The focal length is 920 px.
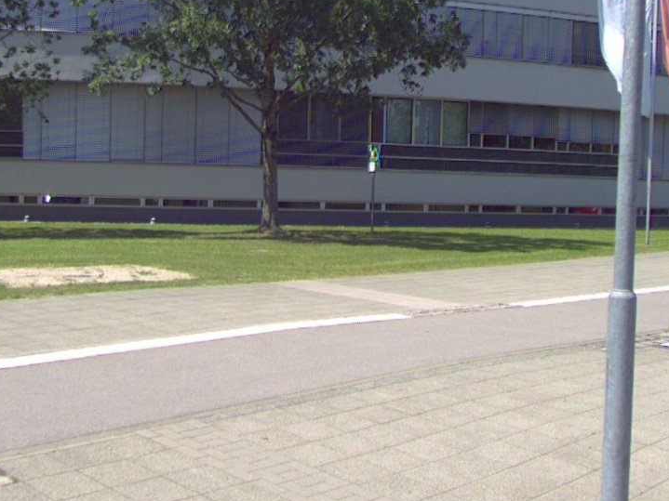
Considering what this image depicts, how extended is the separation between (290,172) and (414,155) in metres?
4.98

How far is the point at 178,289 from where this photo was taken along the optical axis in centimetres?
1102

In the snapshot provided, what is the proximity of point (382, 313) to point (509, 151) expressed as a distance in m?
28.1

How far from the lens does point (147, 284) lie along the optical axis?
11392 mm

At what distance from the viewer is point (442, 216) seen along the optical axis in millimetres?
35726

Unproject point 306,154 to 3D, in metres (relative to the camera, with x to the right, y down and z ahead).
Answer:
(-1.06, -3.35, 33.57)

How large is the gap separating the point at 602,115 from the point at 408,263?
84.2 feet

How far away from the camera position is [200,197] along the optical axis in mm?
32349

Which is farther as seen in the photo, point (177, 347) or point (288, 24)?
point (288, 24)

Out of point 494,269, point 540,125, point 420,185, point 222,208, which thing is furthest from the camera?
point 540,125

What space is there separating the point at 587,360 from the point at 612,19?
18.9 metres

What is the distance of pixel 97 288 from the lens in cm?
1059

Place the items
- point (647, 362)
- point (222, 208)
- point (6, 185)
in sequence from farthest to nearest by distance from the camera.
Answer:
point (222, 208) → point (6, 185) → point (647, 362)

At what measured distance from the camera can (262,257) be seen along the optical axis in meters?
15.6

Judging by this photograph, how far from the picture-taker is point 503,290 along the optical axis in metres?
12.9

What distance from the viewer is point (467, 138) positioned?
36189 millimetres

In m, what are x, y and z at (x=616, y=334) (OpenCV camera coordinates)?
(2.74, 0.78, 9.61)

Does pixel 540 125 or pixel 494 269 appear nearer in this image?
pixel 494 269

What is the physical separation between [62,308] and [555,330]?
4.96 m

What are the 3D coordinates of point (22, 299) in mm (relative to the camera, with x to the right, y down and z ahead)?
(-3345, 513, 9619)

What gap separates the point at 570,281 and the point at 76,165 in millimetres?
20919

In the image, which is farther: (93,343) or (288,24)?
(288,24)

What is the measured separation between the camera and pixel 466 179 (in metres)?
36.1
